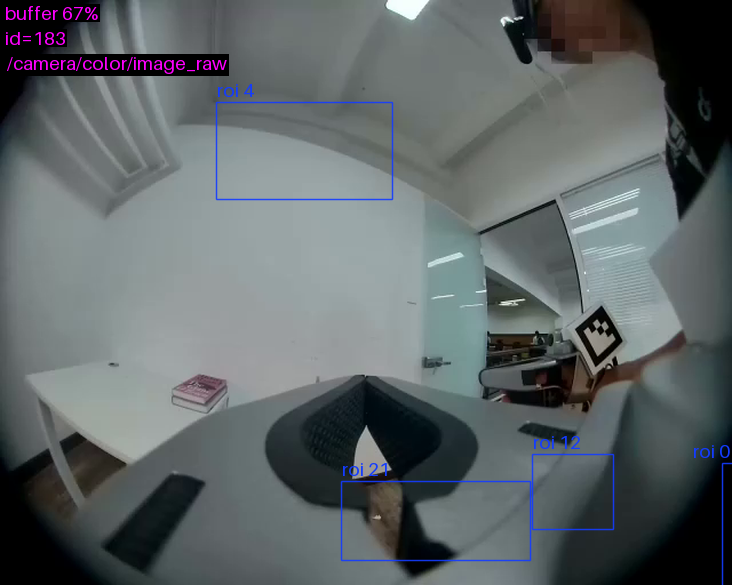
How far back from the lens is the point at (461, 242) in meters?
1.69 m.
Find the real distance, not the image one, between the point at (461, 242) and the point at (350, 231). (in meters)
1.27 m.
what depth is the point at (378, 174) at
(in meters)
1.35 m.
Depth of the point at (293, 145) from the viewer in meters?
1.05 m.
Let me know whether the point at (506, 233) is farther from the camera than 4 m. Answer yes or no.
No.
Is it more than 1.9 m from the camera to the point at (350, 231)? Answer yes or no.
No.
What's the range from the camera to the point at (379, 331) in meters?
1.12 m.
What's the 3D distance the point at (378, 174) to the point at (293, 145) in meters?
0.74 m.
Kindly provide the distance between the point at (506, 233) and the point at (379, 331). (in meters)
2.58 m.
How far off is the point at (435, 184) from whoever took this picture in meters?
1.92 m.
